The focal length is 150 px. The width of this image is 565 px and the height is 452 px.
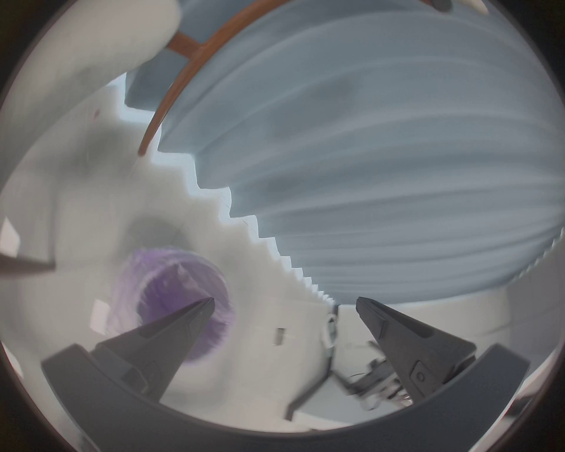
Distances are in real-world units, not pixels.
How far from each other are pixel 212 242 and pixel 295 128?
51.5cm

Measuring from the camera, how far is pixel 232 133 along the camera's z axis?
0.40m

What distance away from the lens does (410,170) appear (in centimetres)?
30.9

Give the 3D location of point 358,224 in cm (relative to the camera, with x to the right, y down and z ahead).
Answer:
(29.2, -0.7, 54.8)

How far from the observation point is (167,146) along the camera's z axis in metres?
0.38

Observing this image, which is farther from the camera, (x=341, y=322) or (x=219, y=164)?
(x=341, y=322)

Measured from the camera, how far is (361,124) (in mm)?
237

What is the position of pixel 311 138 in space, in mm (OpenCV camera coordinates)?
(61, -187, 293)

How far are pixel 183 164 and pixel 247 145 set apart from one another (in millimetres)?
304

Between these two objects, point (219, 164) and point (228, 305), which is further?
point (219, 164)

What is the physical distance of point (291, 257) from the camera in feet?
3.44

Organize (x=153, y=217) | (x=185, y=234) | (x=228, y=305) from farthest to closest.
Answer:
1. (x=185, y=234)
2. (x=153, y=217)
3. (x=228, y=305)

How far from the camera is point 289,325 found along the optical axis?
3.225ft

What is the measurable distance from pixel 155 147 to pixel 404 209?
901mm

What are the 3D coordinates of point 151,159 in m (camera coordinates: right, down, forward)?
(-0.437, -0.226, 0.386)

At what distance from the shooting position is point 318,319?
1.51 meters

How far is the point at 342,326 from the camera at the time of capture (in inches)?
68.25

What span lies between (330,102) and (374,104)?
0.09 meters

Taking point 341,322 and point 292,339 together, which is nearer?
point 292,339

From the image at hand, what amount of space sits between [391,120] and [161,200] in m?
0.65

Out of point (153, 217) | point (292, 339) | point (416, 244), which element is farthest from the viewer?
point (292, 339)

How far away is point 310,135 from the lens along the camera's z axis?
0.29 m

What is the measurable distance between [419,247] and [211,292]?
2.841 ft
